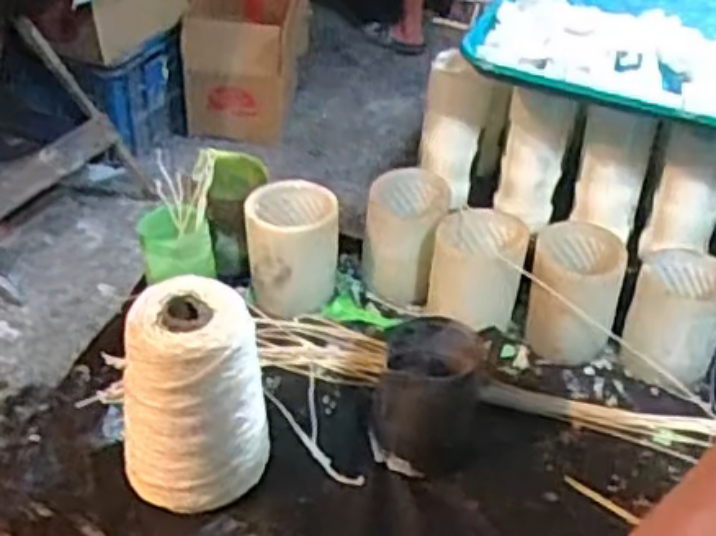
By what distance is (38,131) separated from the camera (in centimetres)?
245.3

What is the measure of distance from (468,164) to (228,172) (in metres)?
0.265

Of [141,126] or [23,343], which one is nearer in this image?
[23,343]

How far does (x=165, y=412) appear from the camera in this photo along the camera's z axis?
0.732 m

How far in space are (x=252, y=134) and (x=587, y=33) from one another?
1.894 metres

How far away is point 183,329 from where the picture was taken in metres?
0.711

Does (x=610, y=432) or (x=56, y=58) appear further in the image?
(x=56, y=58)

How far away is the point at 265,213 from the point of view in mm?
937

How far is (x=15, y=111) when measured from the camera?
239.0cm

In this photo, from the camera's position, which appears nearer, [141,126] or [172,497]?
[172,497]

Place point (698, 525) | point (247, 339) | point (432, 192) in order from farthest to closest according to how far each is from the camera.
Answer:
point (432, 192) > point (247, 339) > point (698, 525)

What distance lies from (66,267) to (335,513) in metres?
1.705

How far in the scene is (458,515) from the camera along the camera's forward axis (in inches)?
30.90

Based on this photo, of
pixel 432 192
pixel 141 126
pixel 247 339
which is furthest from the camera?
pixel 141 126

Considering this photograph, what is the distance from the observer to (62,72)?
2.385m

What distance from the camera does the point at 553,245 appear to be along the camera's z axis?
922mm

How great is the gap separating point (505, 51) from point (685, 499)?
61.0 cm

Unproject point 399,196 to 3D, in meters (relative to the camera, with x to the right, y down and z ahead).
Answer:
(0.043, -0.074, 0.959)

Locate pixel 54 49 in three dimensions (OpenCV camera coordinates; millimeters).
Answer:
(-760, -548, 2350)

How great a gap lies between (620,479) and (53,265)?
1816 millimetres

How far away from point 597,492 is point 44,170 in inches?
79.56

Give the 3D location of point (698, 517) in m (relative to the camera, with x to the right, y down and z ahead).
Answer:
(0.108, 0.079, 0.292)

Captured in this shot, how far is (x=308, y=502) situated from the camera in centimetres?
80.6
